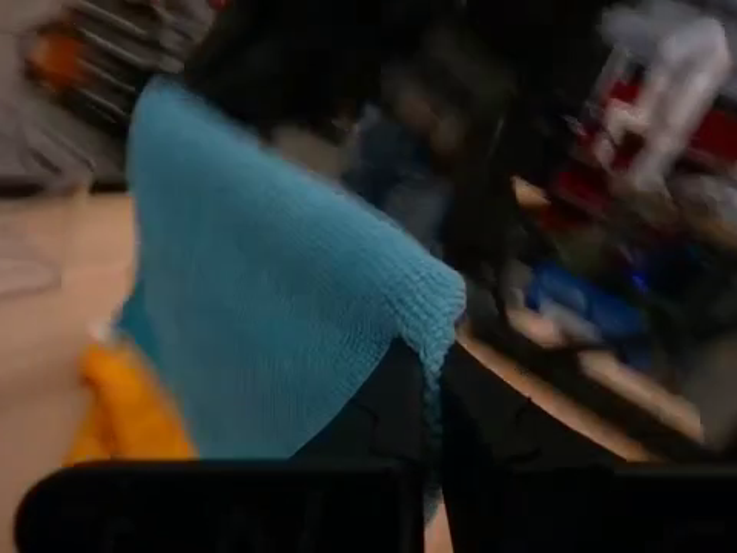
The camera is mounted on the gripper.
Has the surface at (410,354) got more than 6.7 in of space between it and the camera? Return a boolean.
False
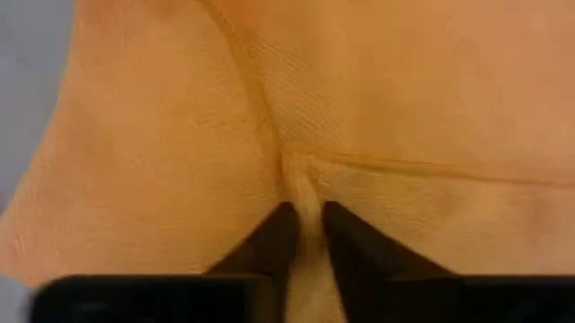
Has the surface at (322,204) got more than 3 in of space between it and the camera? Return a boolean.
True
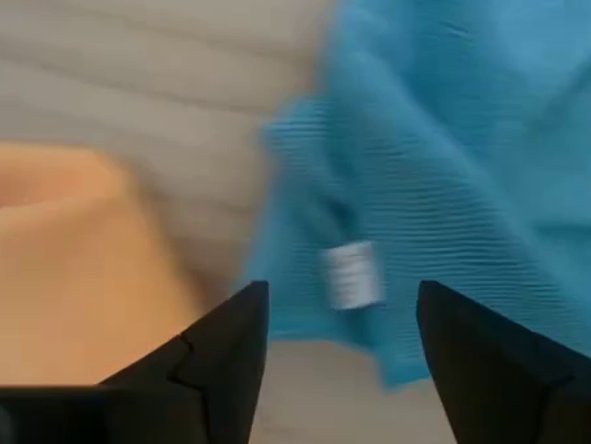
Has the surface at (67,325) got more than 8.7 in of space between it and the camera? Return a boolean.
False
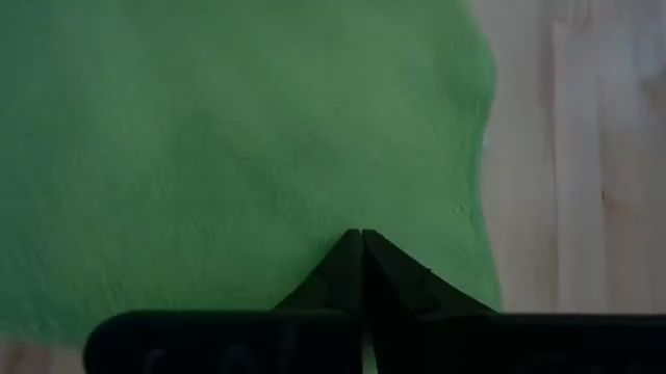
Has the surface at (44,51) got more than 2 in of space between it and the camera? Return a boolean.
True
